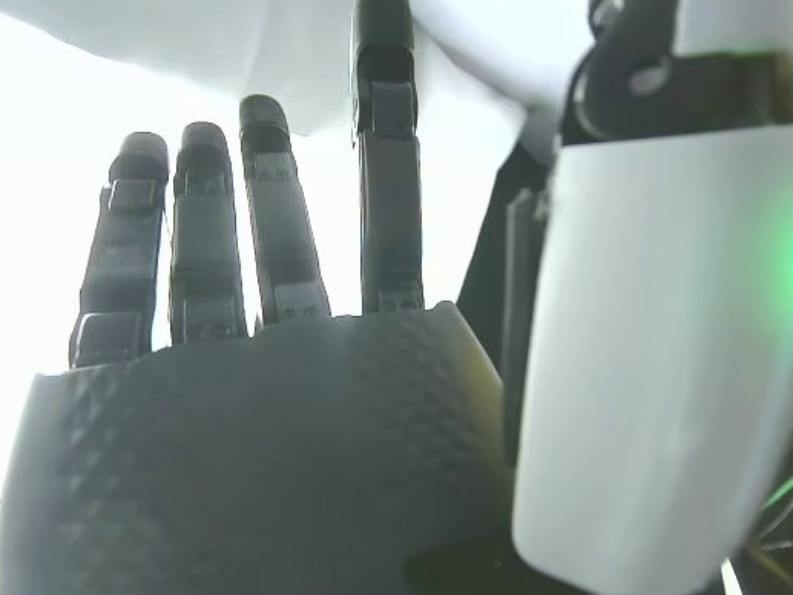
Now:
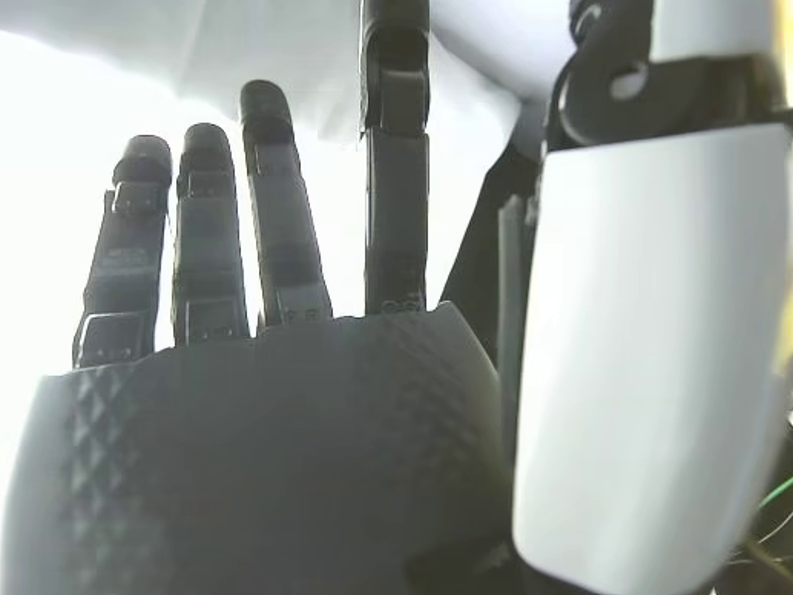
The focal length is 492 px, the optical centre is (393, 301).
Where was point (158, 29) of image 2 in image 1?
[221, 61]
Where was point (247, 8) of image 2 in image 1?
[288, 41]
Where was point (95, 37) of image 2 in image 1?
[175, 68]
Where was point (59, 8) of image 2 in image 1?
[148, 47]
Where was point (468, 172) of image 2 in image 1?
[480, 173]
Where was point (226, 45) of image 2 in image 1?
[272, 71]
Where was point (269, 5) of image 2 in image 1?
[305, 37]
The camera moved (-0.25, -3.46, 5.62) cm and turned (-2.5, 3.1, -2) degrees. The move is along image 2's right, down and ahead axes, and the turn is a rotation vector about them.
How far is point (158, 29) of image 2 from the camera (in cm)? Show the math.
Same point in image 1: (221, 61)
Lens distortion: too large to triangulate
Estimated depth ≈ 24.9 cm
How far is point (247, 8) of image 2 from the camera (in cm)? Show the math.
Same point in image 1: (288, 41)
Lens distortion: too large to triangulate
Estimated depth ≈ 28.2 cm
